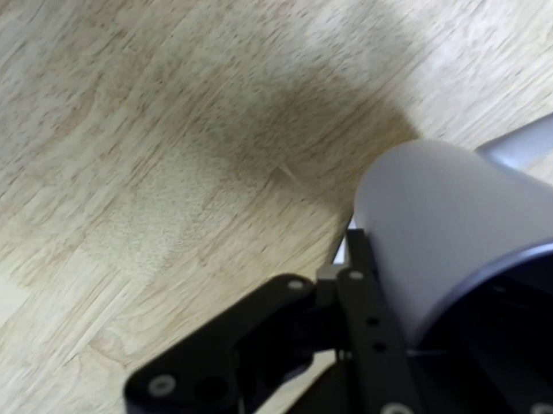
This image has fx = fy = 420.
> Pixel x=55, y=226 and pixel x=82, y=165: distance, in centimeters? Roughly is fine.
5 centimeters
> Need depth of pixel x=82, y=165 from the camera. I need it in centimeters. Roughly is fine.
25 centimeters
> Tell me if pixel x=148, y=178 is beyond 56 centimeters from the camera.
nope
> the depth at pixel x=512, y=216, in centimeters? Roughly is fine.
11 centimeters
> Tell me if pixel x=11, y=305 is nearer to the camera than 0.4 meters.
yep
